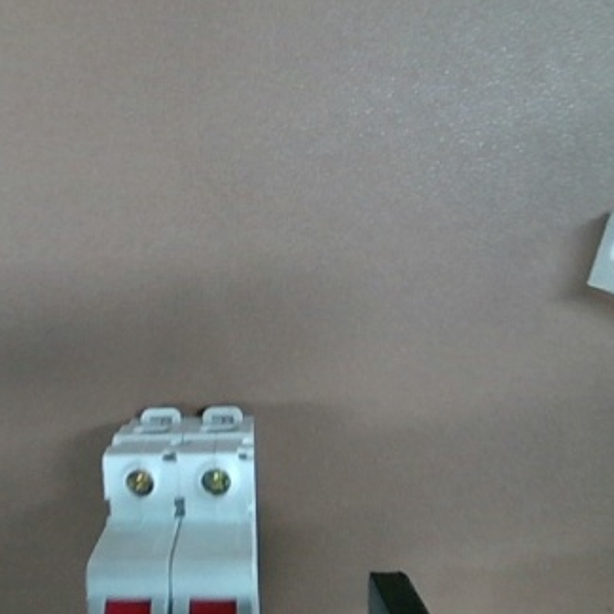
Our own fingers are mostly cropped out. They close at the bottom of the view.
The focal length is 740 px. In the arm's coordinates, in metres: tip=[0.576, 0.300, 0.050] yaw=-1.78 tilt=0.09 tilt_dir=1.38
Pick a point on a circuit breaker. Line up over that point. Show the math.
Circuit breaker: pixel (177, 586)
Where the gripper would land: (153, 588)
Error right in the image ≈ 0.007 m
Error up in the image ≈ 0.007 m
Image right, in the arm's axes = (cos(yaw), sin(yaw)) = (cos(-1.78), sin(-1.78)) = (-0.208, -0.978)
Image up, in the arm's axes = (-sin(yaw), cos(yaw)) = (0.978, -0.208)
Move = error right × image right + error up × image up = 0.007 × (-0.208, -0.978) + 0.007 × (0.978, -0.208) = (0.005, -0.008) m
Target = tip + move = (0.576, 0.300) + (0.005, -0.008) = (0.581, 0.292) m
Distance to move = √(0.005² + (-0.008)²) = 0.009 m
Already lined up (within 0.02 m)? 0.009 < 0.02, so yes
